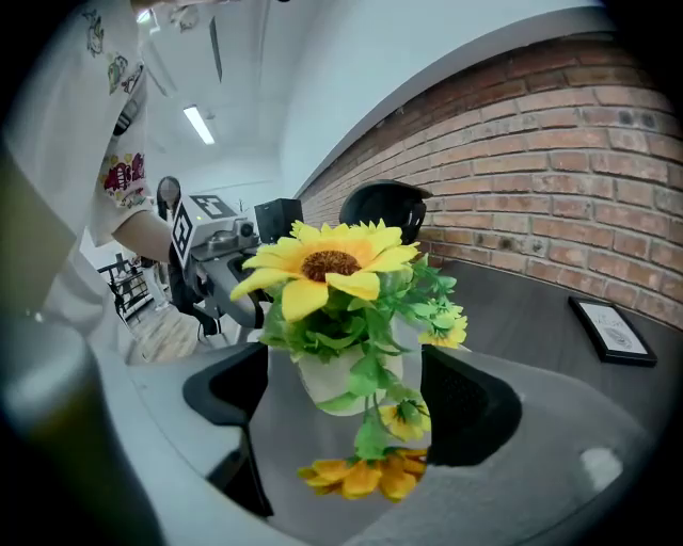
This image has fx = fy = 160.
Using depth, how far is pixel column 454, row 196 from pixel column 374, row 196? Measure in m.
0.344

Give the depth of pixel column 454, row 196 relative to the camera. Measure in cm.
48.3

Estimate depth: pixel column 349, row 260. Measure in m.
0.102

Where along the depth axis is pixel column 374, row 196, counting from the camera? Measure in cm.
38.0

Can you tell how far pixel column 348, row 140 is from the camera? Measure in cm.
82.3

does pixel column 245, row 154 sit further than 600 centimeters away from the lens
No

